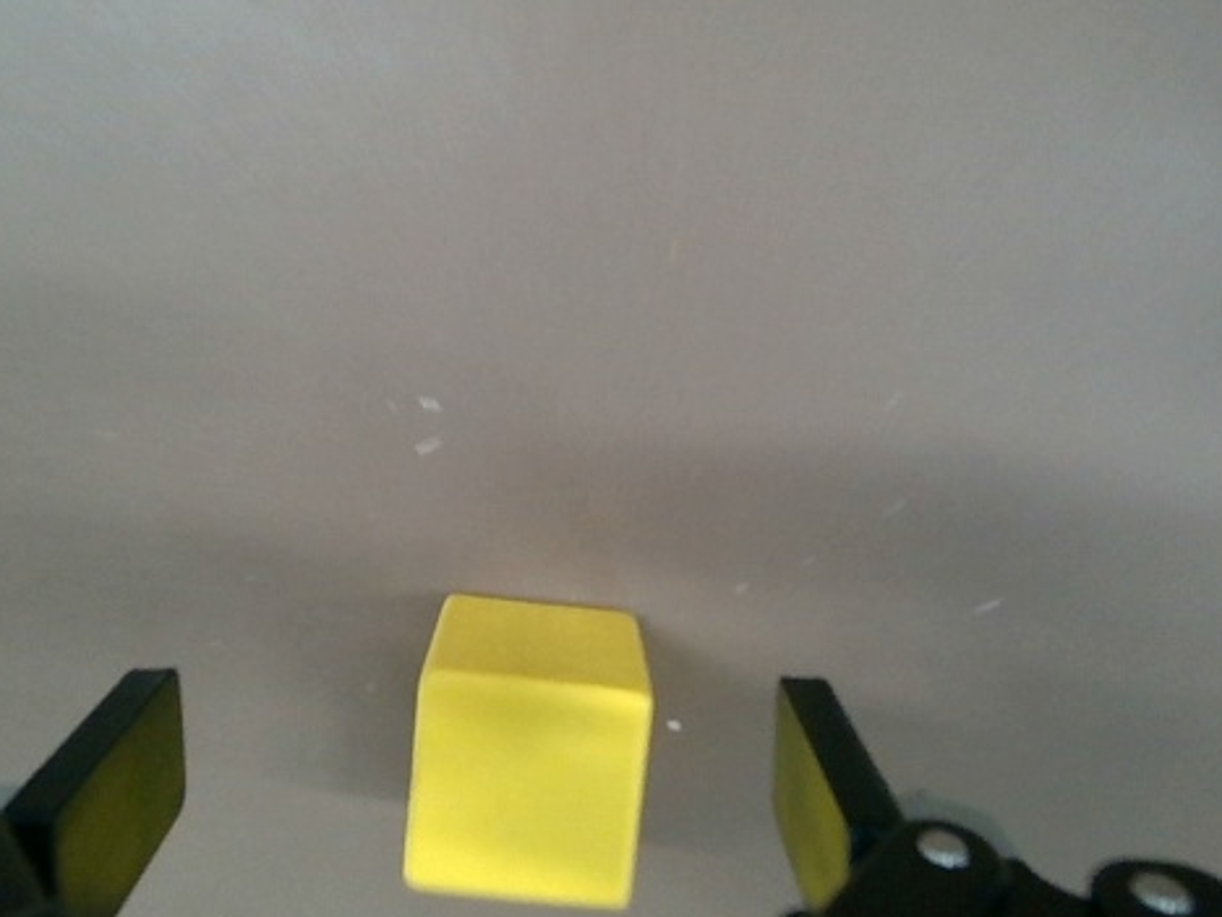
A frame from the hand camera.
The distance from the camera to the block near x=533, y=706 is 20.6 cm.
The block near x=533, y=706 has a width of 4.7 cm.
